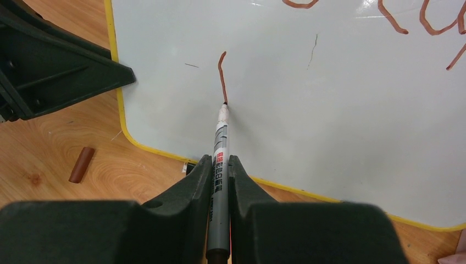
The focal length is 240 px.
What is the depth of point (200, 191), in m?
0.090
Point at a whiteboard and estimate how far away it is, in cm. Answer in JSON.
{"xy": [347, 95], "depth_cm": 17.6}
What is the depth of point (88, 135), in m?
0.285
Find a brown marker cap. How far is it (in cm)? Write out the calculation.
Position in the image: (84, 158)
Endpoints: (73, 182), (89, 147)
Size in the image = √((89 − 73)² + (182 − 147)²) = 38 px
True size ≈ 4.2 cm
Distance from the camera = focal length × true size / size in the image = 240 × 4.2 / 38 = 26.5 cm
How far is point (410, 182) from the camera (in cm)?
20.6
